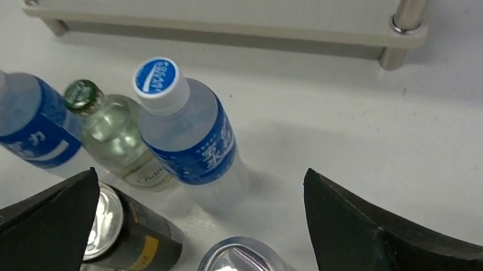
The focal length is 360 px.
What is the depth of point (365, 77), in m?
0.41
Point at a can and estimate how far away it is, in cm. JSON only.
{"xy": [132, 238], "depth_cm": 25.5}
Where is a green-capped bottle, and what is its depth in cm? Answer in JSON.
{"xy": [111, 140], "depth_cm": 29.5}
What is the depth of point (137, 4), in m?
0.44
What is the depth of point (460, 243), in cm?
7.7
